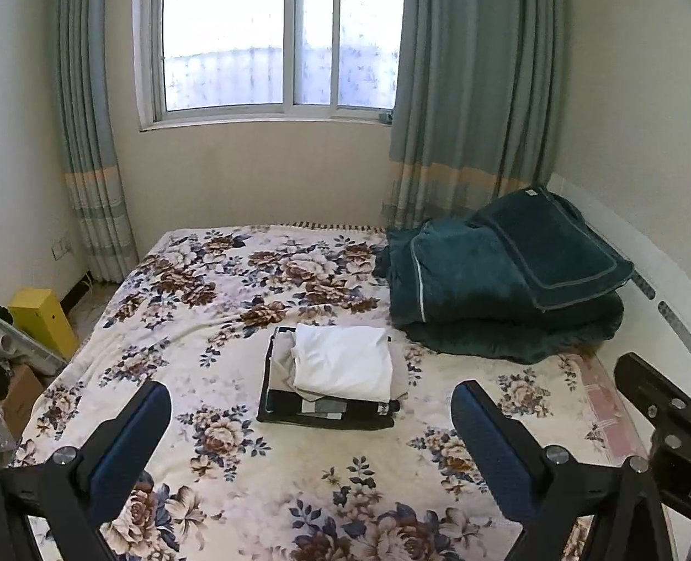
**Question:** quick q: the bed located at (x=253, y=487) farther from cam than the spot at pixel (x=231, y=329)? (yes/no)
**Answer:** No

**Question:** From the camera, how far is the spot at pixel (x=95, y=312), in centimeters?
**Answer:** Approximately 166.2 centimeters.

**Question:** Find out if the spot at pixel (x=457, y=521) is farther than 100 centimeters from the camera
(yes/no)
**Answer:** No

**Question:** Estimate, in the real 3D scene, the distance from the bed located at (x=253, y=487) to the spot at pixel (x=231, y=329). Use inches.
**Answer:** Somewhere around 20.6 inches.

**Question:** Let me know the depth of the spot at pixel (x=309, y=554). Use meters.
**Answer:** The camera is 0.507 meters from the spot at pixel (x=309, y=554).

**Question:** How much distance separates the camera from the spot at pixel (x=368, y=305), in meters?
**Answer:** The depth is 1.158 meters.

